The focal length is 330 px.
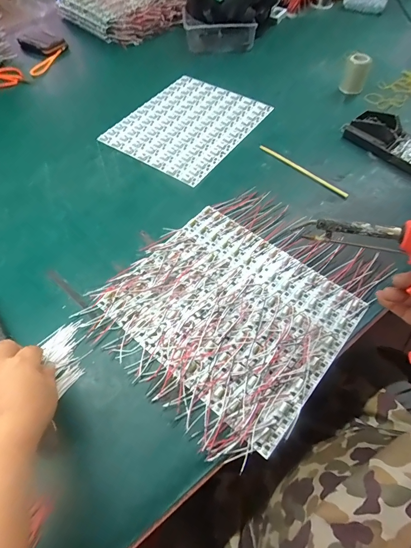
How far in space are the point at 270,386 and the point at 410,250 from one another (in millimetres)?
212

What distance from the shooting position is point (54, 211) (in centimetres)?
56.3

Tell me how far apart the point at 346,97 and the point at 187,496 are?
2.622 feet

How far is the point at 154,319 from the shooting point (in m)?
0.441

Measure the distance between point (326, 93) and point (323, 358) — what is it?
61.6 centimetres

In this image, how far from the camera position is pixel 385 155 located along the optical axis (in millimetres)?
614

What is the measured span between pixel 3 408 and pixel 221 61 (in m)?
0.939

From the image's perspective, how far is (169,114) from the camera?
70.3 cm

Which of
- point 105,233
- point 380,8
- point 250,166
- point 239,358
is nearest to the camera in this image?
point 239,358

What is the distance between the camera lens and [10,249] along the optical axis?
51.3 centimetres

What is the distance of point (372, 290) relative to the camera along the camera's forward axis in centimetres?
46.9

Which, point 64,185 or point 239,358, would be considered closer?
point 239,358

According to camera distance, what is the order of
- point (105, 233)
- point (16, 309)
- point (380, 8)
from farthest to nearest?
point (380, 8) > point (105, 233) > point (16, 309)

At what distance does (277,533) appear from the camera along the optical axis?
35.4 centimetres

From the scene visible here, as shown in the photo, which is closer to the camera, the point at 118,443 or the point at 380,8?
the point at 118,443

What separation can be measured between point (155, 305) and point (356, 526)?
31.2 cm

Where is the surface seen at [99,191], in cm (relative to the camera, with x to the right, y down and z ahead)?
(-19.1, -14.8, 58.7)

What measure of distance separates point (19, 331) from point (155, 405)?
214 millimetres

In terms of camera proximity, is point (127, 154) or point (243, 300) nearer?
point (243, 300)

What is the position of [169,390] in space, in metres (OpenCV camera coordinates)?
(-0.043, 0.141, 0.395)

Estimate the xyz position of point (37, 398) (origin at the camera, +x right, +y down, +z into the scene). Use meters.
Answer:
(-0.163, 0.121, 0.317)

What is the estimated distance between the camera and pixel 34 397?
316mm

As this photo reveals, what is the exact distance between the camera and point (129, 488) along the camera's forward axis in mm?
345
